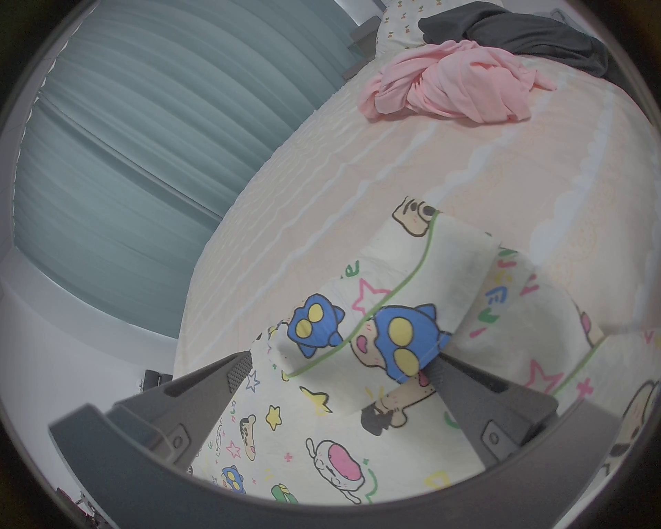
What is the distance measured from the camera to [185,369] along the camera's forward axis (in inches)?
14.90

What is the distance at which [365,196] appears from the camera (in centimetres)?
17.5

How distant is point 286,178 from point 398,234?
14.89 inches

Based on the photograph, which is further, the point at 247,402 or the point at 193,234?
the point at 193,234

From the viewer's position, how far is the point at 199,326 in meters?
0.411

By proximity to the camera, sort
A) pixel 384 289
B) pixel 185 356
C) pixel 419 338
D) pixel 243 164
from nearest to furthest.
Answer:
pixel 419 338 → pixel 384 289 → pixel 185 356 → pixel 243 164

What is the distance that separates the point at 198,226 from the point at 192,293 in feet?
2.104

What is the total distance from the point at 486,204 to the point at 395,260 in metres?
0.075

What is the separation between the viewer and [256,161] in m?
1.003

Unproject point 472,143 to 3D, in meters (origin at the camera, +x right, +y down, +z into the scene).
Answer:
(0.126, -0.107, 0.112)

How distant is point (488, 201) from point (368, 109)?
24.6 cm

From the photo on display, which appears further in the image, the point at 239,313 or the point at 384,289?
the point at 239,313

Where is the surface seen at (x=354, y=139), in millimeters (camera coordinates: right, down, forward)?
(40, -210, 260)

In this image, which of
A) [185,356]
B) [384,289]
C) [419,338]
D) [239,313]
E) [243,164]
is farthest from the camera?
[243,164]

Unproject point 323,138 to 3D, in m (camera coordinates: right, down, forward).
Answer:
(-0.018, -0.304, 0.375)

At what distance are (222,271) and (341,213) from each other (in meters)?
0.394

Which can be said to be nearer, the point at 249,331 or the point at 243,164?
the point at 249,331

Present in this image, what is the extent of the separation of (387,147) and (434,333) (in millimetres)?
212

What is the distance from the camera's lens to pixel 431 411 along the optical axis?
68 mm

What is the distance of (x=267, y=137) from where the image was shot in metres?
0.939

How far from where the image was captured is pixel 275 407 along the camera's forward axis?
13.1cm

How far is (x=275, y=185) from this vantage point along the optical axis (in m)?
0.443

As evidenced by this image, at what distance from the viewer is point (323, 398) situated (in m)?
0.091
